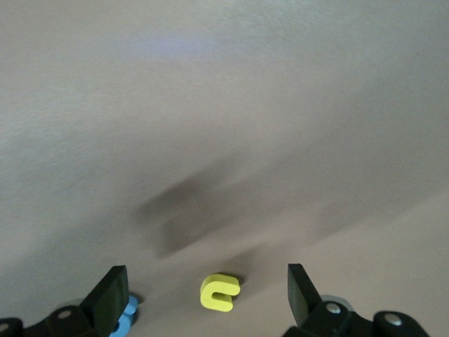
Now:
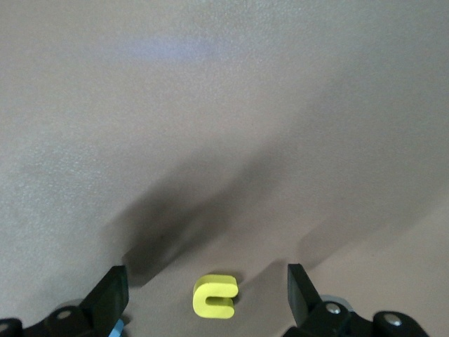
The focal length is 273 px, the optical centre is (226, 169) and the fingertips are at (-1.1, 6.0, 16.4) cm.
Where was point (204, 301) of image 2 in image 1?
[211, 295]
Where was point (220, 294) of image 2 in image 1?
[224, 291]
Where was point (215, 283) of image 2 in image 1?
[220, 282]
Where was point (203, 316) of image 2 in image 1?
[206, 308]
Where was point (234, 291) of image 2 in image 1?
[237, 290]
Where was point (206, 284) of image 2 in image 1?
[214, 282]
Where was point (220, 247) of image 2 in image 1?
[225, 245]
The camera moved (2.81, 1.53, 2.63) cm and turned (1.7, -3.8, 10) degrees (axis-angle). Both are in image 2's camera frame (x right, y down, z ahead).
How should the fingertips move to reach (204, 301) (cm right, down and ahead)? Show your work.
In image 1: (211, 295)
Lens distortion: small
With the camera's turn undone = (211, 295) rotated by (-1.7, 3.8, -10) degrees = (252, 304)
Shift in x = 252 - 204 = 48 px
Pixels from centre = 252 - 226 = 26 px
Depth = (focal length · move right - pixels from centre · move ahead) / shift = (273 · 2.81 - 26 · 2.63) / 48 = (767.13 - 68.38) / 48 = 698.75 / 48 = 14.6 cm
Right of the camera = (x - centre x) · depth / focal length = (204 - 226) · 14.6 / 273 = -1.2 cm
Down from the camera = (y - centre y) · depth / focal length = (301 - 169) · 14.6 / 273 = 7.1 cm
Offset = (right, down, depth) - fingertips = (-1.2, 7.1, 14.6) - (-1.1, 6.0, 16.4) = (-0.1, 1.1, -1.8) cm
Is that point where the fingertips would close? yes
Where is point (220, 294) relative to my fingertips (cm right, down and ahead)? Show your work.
In image 1: (224, 291)
Lens distortion: small
With the camera's turn undone = (224, 291) rotated by (-1.7, 3.8, -10) degrees = (264, 298)
Shift in x = 264 - 220 = 44 px
Pixels from centre = 264 - 226 = 38 px
Depth = (focal length · move right - pixels from centre · move ahead) / shift = (273 · 2.81 - 38 · 2.63) / 44 = (767.13 - 99.94) / 44 = 667.19 / 44 = 15.2 cm
Right of the camera = (x - centre x) · depth / focal length = (220 - 226) · 15.2 / 273 = -0.3 cm
Down from the camera = (y - centre y) · depth / focal length = (294 - 169) · 15.2 / 273 = 7.0 cm
Offset = (right, down, depth) - fingertips = (-0.3, 7.0, 15.2) - (-1.1, 6.0, 16.4) = (0.8, 1.0, -1.2) cm
Is that point where the fingertips would close? yes
